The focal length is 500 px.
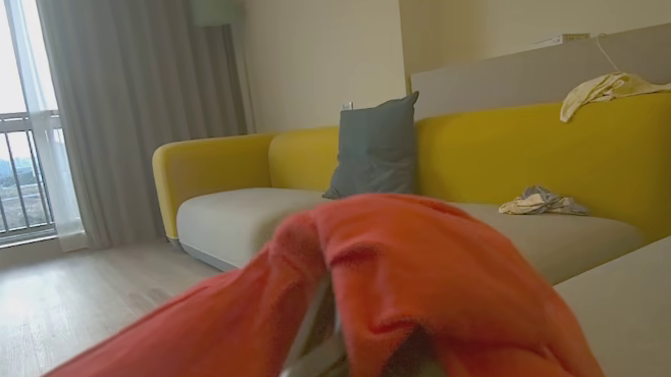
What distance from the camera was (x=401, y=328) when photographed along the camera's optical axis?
8.1 cm

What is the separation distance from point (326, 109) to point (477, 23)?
107.0 centimetres

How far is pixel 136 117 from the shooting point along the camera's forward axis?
3632 millimetres

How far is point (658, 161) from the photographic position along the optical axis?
1249 mm

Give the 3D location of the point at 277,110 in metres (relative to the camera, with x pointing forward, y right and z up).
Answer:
(3.649, -0.406, 0.549)

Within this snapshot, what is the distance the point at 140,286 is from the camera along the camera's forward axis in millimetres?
2432

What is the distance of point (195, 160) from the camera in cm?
295.4

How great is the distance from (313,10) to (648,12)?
1.87 metres

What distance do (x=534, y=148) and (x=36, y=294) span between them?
238.5cm

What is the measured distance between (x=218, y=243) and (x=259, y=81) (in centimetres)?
178.1

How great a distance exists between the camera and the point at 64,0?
11.100ft

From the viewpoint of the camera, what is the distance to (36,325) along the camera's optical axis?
2.06 metres

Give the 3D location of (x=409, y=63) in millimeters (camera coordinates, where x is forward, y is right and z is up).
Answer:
(2499, 364, 615)

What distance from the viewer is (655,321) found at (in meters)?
0.61

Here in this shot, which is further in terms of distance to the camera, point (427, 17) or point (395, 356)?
point (427, 17)

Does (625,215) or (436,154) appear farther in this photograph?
(436,154)

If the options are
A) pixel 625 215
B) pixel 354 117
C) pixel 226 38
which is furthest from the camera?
pixel 226 38

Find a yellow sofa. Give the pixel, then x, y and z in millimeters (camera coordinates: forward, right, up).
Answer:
[574, 143], at (1430, 699, 134)

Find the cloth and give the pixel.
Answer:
(462, 306)
